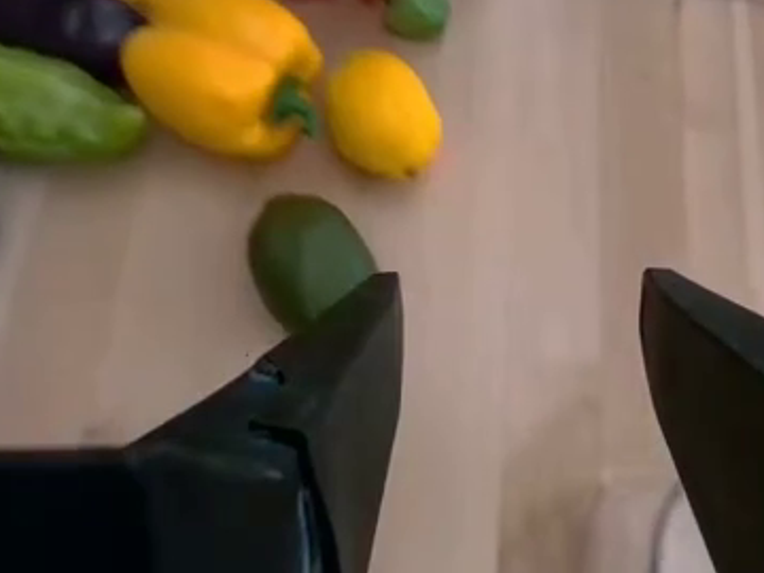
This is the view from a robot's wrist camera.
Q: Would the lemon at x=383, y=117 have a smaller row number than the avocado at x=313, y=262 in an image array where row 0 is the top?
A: yes
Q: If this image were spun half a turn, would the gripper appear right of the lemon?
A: no
